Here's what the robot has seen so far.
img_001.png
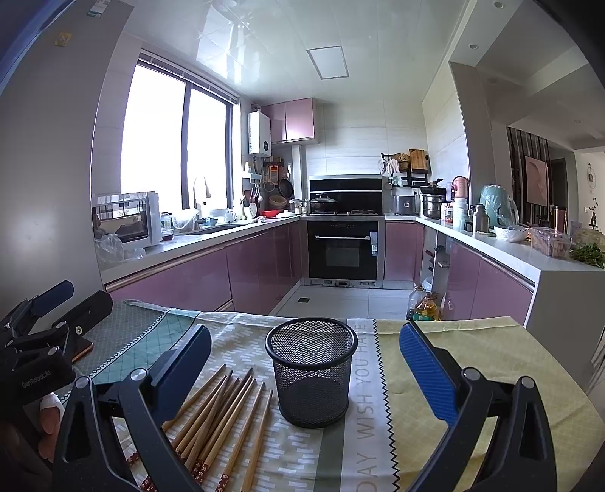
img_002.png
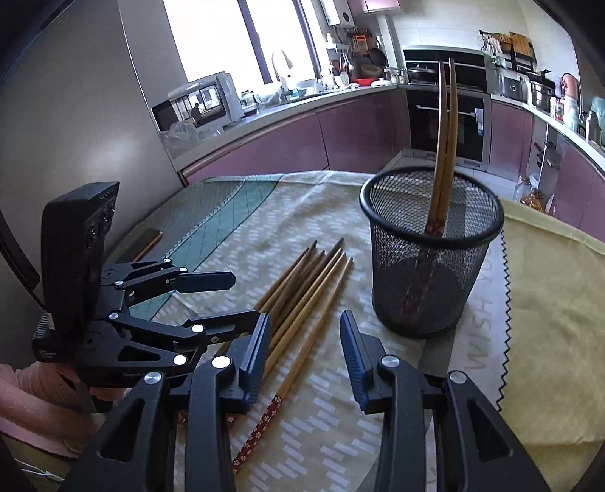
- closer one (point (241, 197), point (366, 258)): Point (366, 258).
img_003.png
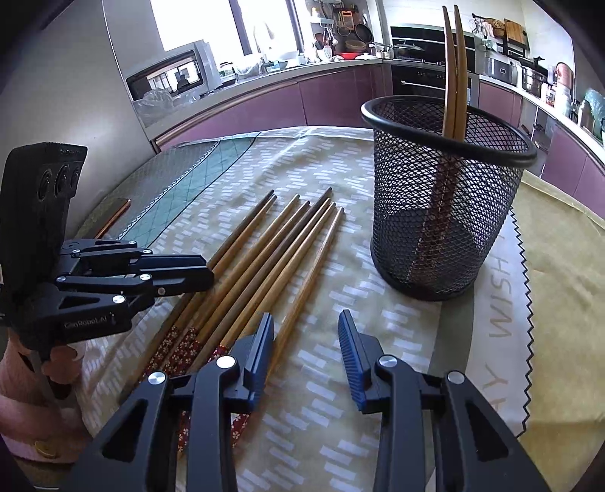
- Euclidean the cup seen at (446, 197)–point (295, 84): 1.1 m.
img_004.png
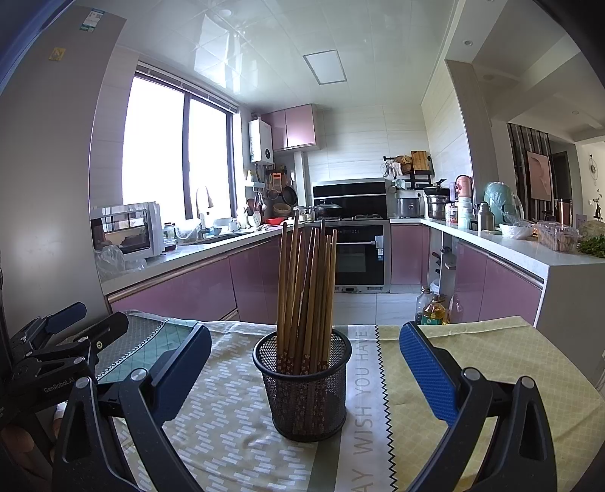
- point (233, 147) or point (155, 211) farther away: Point (233, 147).
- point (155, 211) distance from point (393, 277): 2.2 m.
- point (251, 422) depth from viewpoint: 0.2 m.
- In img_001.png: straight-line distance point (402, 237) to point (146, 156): 2.4 m.
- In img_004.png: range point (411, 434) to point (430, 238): 2.0 m.
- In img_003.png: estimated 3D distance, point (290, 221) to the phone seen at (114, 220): 0.3 m.
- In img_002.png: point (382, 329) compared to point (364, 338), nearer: Point (364, 338).
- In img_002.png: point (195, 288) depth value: 0.2 m.
